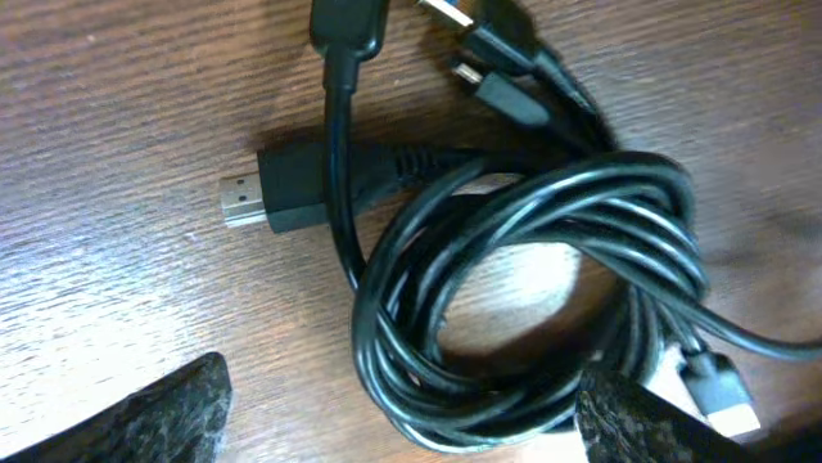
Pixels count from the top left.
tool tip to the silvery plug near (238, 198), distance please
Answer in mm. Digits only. 57
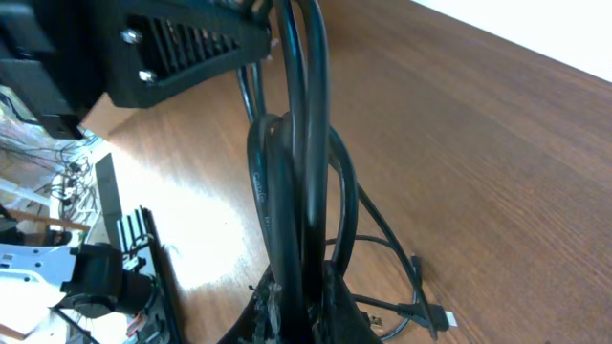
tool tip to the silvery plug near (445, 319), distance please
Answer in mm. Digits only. 356
